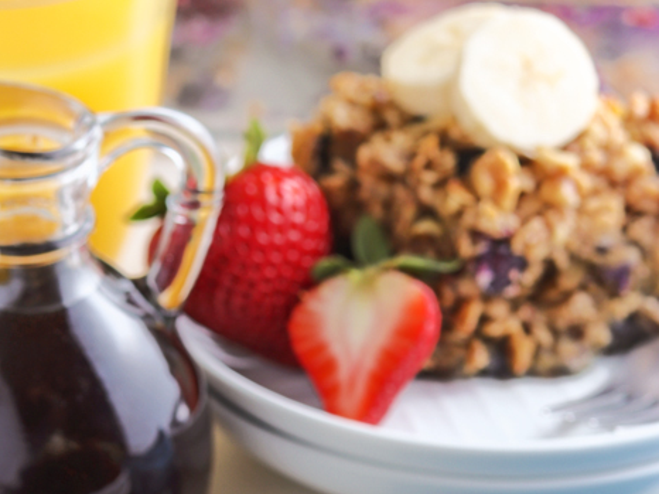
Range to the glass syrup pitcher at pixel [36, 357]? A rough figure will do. Around 42 centimetres
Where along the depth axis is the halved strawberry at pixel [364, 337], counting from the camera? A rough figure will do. Around 48 centimetres
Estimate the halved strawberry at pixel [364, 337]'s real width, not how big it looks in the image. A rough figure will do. Around 3 centimetres
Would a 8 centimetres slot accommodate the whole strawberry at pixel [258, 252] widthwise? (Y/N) Y
